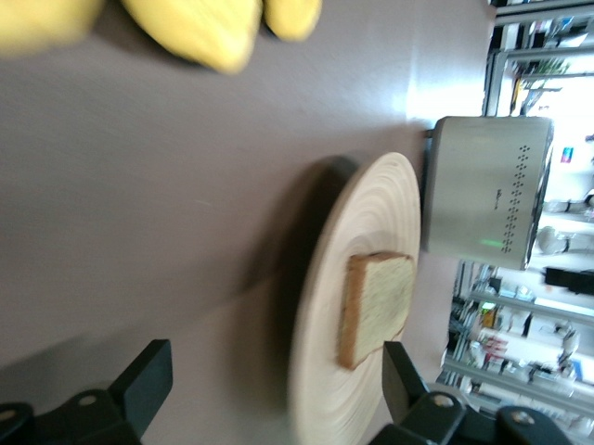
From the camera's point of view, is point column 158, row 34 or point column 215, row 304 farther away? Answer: Point column 215, row 304
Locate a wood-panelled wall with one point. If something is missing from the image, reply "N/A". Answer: N/A
